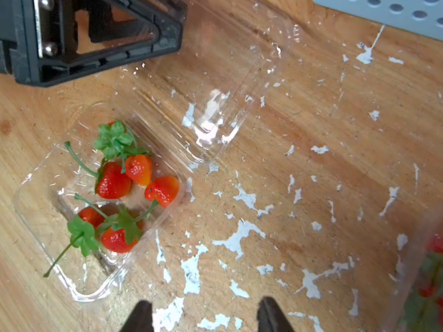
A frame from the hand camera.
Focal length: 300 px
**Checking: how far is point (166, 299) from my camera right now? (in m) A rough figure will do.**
From the lens, point (166, 299) is about 0.21 meters away.

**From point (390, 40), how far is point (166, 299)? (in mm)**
distance from point (390, 40) to point (166, 299) is roughly 241 millimeters

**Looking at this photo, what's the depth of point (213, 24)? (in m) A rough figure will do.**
From where the picture was taken, point (213, 24) is about 0.25 meters away.

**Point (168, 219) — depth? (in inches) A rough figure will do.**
The z-distance from the camera to point (168, 219) is 9 inches.

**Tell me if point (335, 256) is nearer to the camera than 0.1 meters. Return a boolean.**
False

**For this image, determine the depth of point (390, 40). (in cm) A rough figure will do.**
Point (390, 40) lies at roughly 23 centimeters from the camera.

